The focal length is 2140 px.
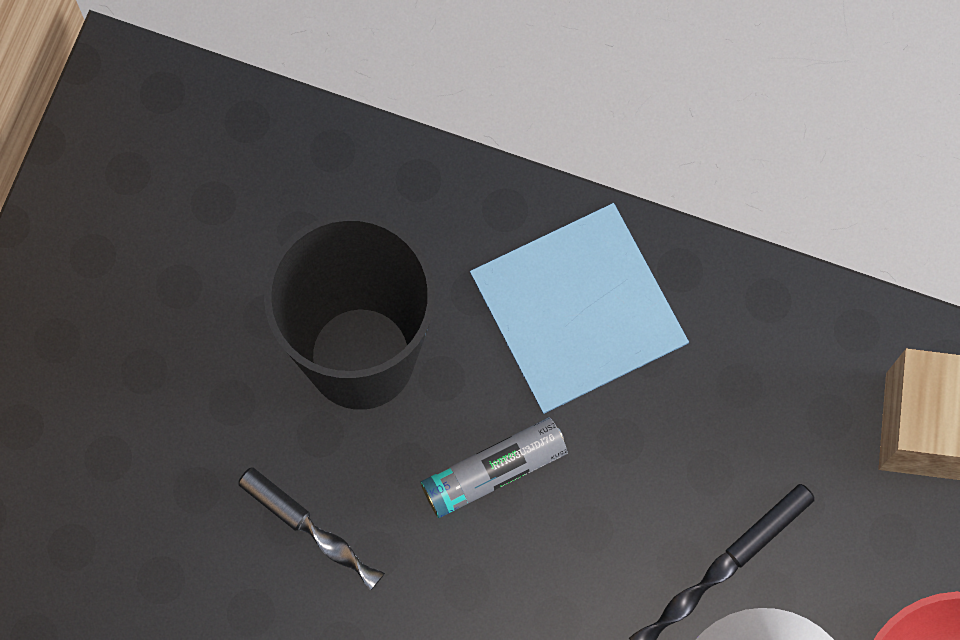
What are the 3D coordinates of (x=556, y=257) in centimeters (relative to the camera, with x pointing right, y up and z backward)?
(3.5, 2.9, -98.9)

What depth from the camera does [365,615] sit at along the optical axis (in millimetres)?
947

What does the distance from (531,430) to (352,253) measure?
115mm

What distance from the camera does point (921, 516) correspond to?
961mm

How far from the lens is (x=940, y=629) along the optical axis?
3.081ft

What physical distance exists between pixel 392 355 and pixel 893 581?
246 millimetres

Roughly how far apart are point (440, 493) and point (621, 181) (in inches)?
39.61

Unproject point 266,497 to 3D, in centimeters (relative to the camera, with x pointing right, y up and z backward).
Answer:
(-9.5, -7.9, -95.0)

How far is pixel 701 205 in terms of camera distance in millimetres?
1913

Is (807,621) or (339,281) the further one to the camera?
(339,281)

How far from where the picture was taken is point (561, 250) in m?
0.99

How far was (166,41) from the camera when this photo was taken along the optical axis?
1018 millimetres

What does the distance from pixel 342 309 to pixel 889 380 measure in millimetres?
250

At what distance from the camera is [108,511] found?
95.8 cm

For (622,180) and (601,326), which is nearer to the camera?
(601,326)

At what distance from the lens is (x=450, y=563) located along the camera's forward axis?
0.95 metres
